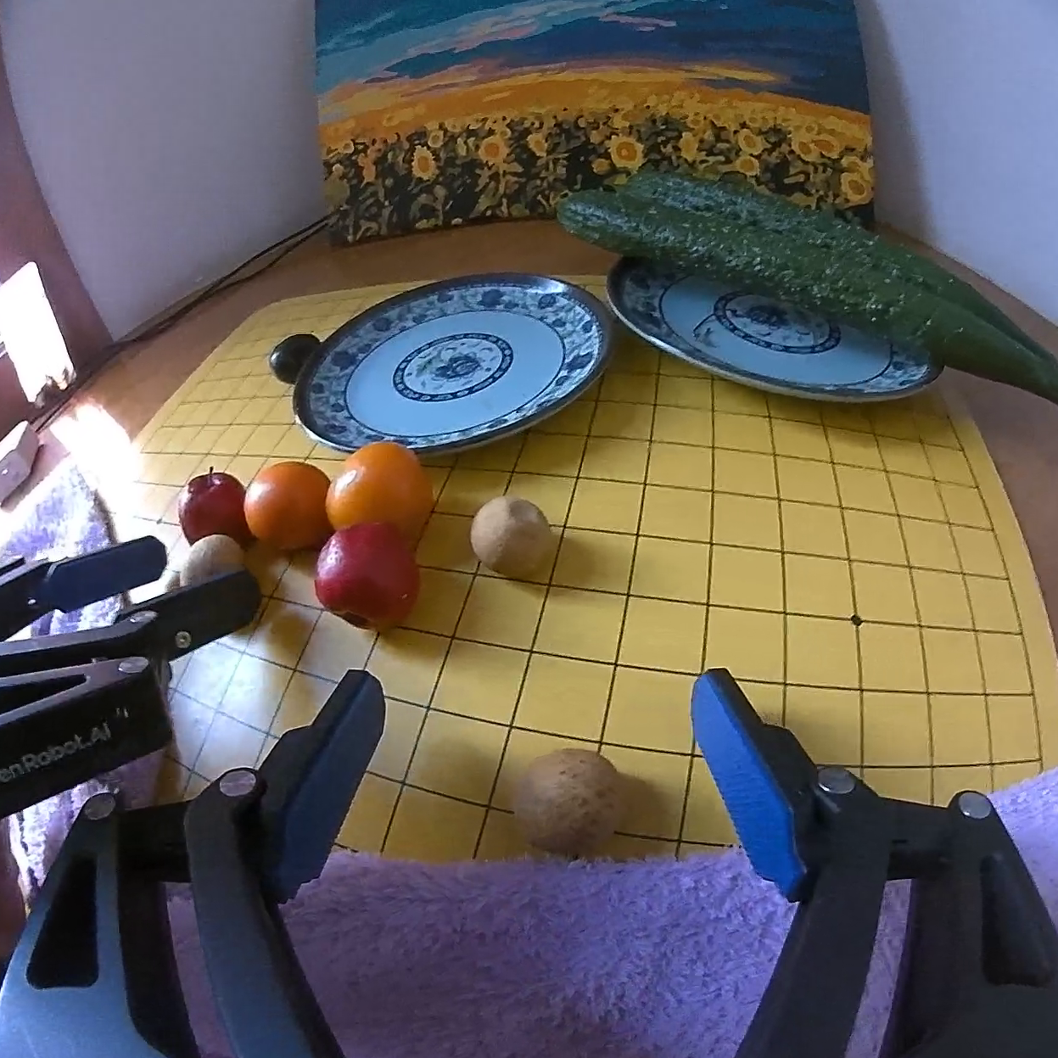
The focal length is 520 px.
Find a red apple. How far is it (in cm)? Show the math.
Location: (366, 579)
Endpoints: (367, 523), (367, 627)
Span in pixels = 627 - 523 = 104 px
Real span ≈ 2.9 cm
Distance from the camera = focal length · real span / span in pixels = 520 · 2.9 / 104 = 14.5 cm
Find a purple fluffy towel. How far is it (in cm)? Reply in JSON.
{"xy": [465, 966], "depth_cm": 7.9}
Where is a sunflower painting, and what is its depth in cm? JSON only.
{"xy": [470, 93], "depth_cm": 31.6}
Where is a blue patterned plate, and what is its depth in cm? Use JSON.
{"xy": [451, 366], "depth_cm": 22.8}
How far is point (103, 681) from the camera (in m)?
0.073
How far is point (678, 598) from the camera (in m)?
0.147
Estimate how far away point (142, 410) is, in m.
0.280
